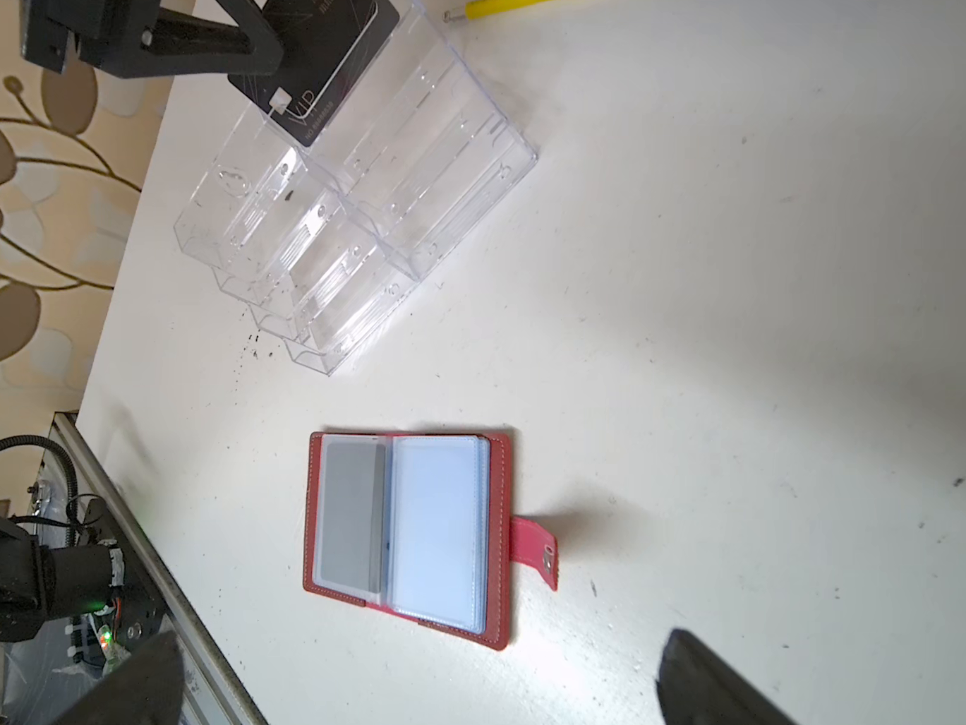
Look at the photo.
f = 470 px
Relative to the jaws, the side-to-side position of the stowed VIP card seen at 334,18 is 4.2 cm to the left.
The axial distance from the jaws to the stowed VIP card seen at 334,18 is 23.0 cm.
As shown by the wrist cam, the gripper reaches the stowed VIP card seen at 334,18 in aim by moving up.
